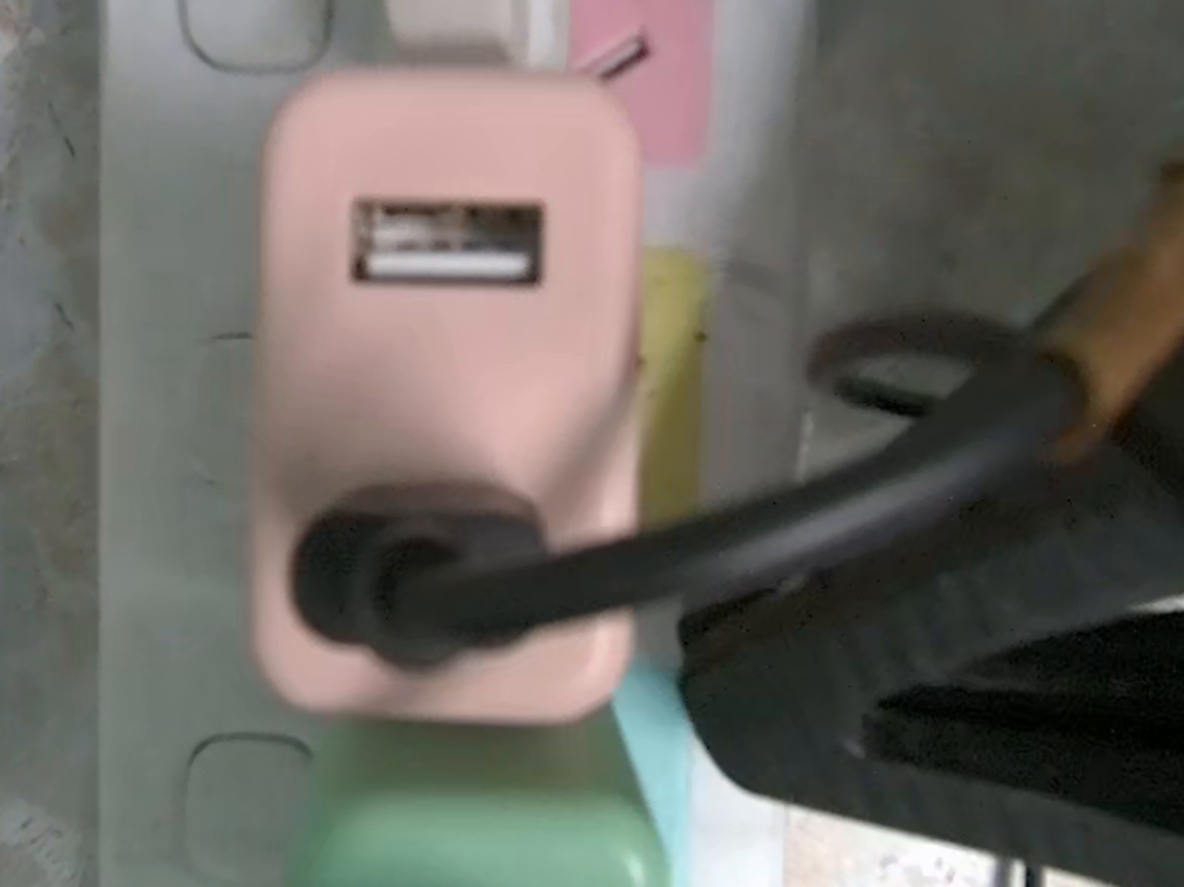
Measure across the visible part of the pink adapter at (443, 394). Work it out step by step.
True size ≈ 2.5 cm
Edge pixels: (256, 388), (634, 401)
Size in pixels = √((634 - 256)² + (401 - 388)²) = 378 px
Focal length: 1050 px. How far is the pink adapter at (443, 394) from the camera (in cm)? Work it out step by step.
Distance = focal length × true size / size in pixels = 1050 × 2.5 / 378 = 6.9 cm
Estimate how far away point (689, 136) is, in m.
0.120
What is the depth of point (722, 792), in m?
0.126
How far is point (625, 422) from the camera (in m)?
0.069
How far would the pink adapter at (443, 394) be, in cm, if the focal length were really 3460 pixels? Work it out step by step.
Distance = focal length × true size / size in pixels = 3460 × 2.5 / 378 = 22.9 cm
